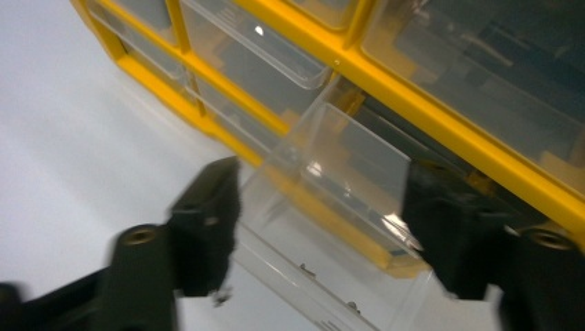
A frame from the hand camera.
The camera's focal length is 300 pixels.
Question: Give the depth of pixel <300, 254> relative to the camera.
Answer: 307mm

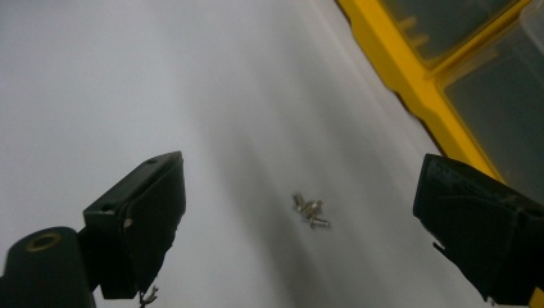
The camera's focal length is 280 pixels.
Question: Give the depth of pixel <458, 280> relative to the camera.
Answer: 177mm

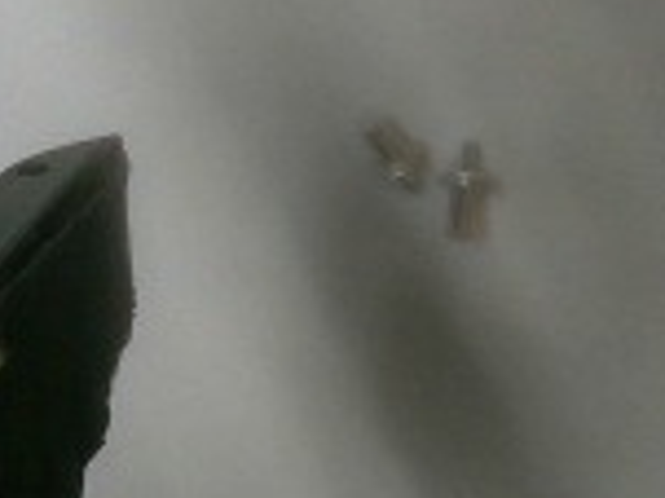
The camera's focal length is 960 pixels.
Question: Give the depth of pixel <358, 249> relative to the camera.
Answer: 169mm

